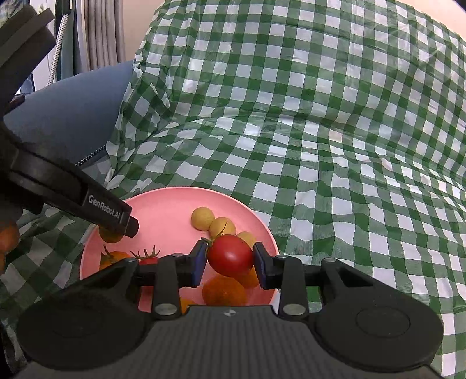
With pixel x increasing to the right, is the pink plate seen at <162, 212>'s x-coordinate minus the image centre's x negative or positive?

negative

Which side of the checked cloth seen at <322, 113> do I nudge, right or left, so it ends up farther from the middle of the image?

left

